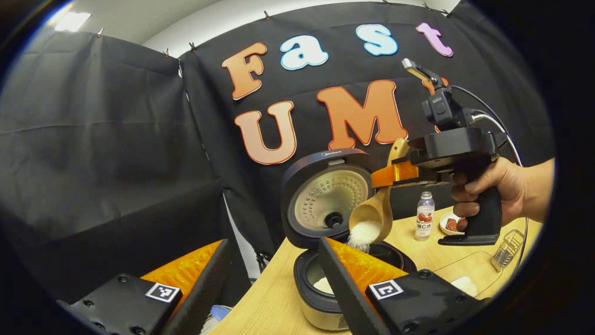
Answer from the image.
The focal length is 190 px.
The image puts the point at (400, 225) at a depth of 71 cm.
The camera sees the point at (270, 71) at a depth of 82 cm.
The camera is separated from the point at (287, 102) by 82 cm.
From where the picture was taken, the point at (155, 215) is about 57 cm away.
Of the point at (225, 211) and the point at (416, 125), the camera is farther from the point at (225, 211).
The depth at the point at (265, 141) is 91 cm.
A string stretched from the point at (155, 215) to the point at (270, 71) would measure 91 cm.
